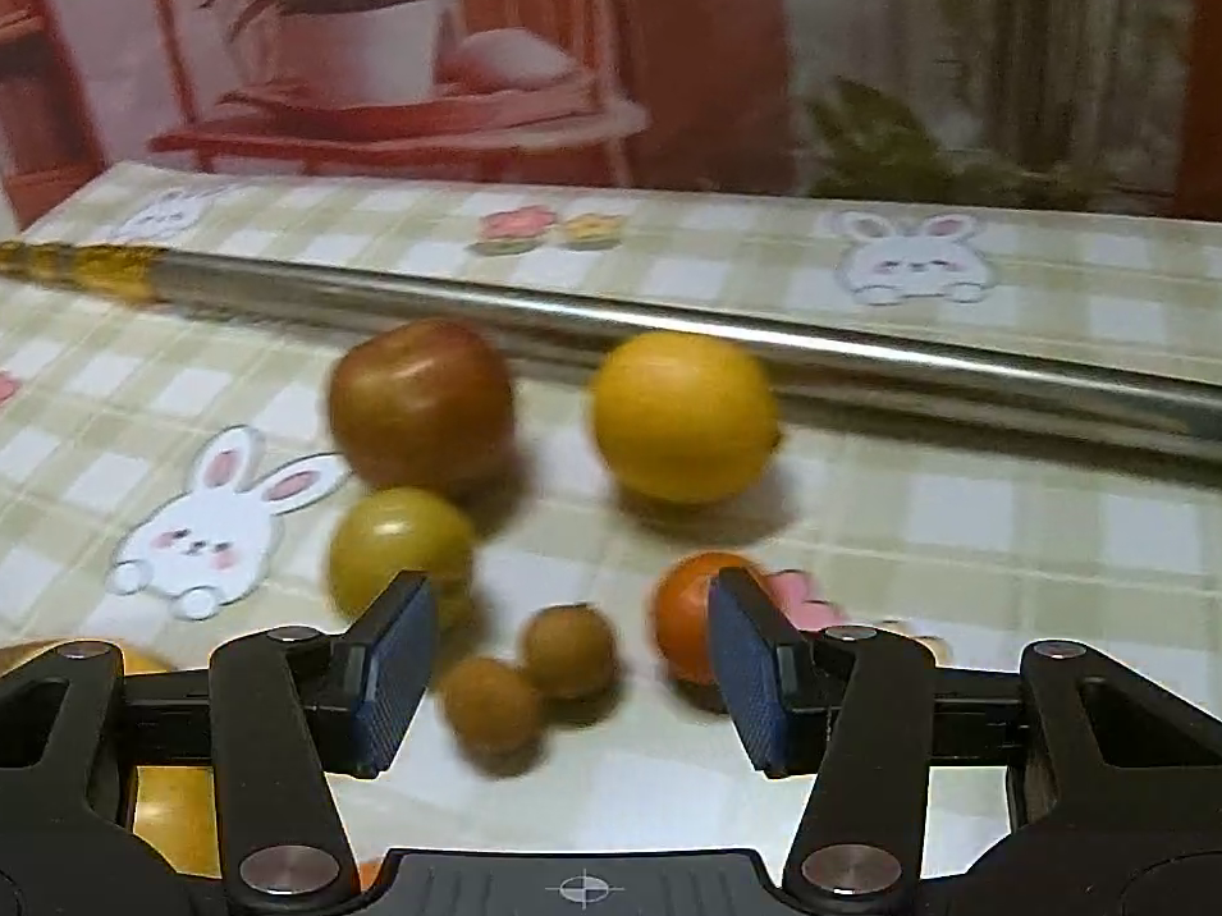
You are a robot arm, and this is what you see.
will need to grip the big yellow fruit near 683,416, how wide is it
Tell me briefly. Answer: The big yellow fruit near 683,416 measures 5.8 cm across.
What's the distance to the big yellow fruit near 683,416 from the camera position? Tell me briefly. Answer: The camera sees the big yellow fruit near 683,416 at a depth of 28.9 cm.
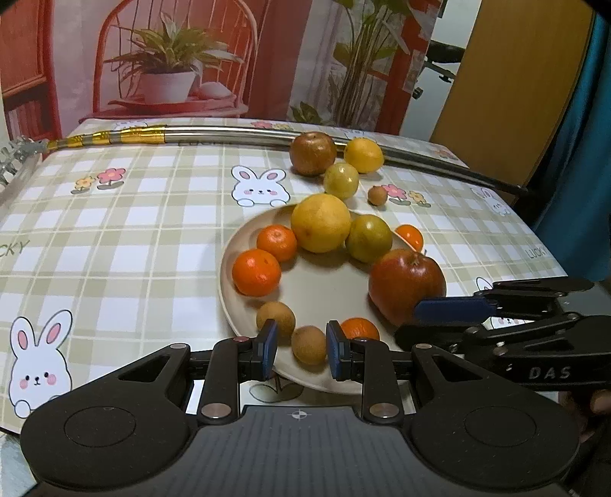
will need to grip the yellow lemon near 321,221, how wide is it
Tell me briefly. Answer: The yellow lemon near 321,221 measures 5.3 cm across.
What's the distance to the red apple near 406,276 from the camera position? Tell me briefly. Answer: The camera sees the red apple near 406,276 at a depth of 21.0 cm.
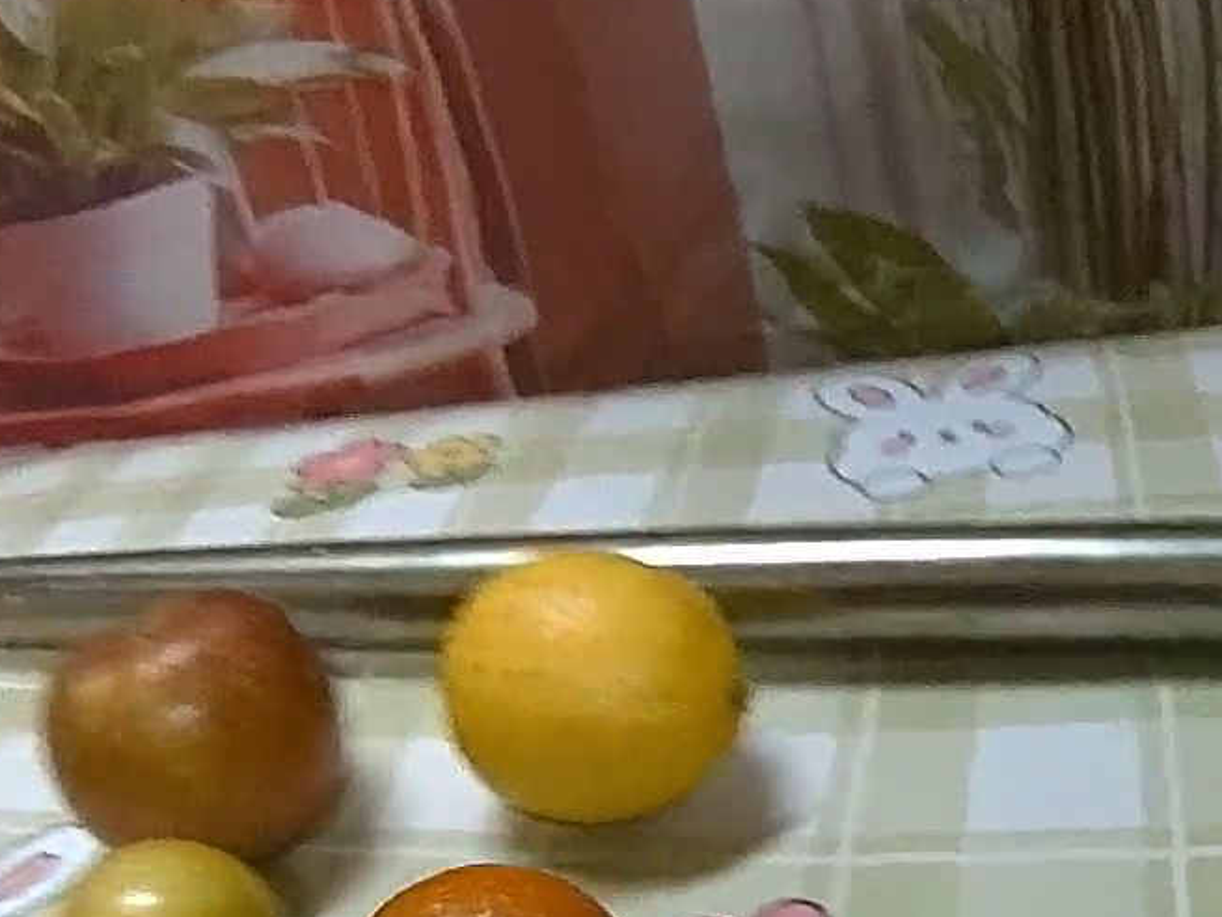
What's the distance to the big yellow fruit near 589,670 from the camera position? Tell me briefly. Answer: The camera sees the big yellow fruit near 589,670 at a depth of 26.5 cm.
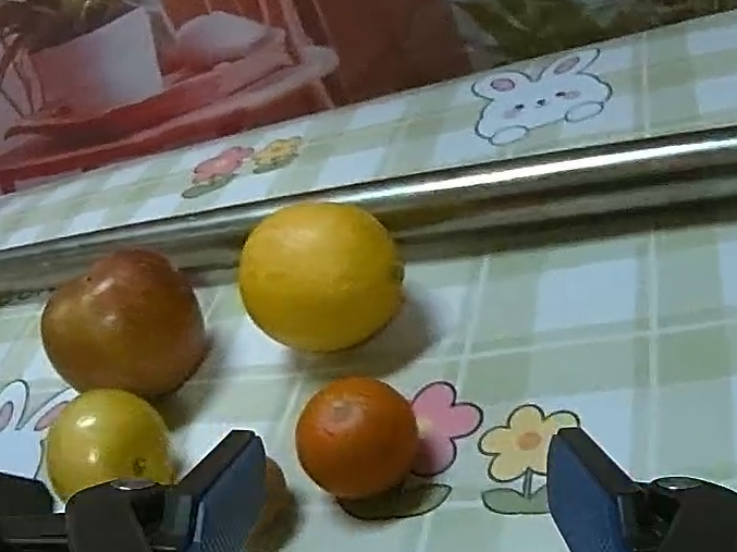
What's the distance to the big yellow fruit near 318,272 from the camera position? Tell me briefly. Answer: The camera sees the big yellow fruit near 318,272 at a depth of 28.0 cm.
